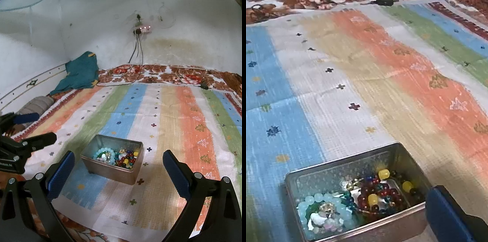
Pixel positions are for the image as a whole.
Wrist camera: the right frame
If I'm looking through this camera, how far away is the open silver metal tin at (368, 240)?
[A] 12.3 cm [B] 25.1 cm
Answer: [B]
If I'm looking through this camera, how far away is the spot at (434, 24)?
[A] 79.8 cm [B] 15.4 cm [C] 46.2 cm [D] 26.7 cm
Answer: [A]
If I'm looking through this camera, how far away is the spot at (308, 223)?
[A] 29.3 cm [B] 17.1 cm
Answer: [A]
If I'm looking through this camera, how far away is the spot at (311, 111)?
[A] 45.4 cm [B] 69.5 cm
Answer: [A]
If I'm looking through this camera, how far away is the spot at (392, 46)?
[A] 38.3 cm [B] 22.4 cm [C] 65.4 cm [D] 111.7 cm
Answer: [C]
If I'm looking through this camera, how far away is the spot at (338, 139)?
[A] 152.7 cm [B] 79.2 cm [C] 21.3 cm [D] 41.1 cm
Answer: [D]
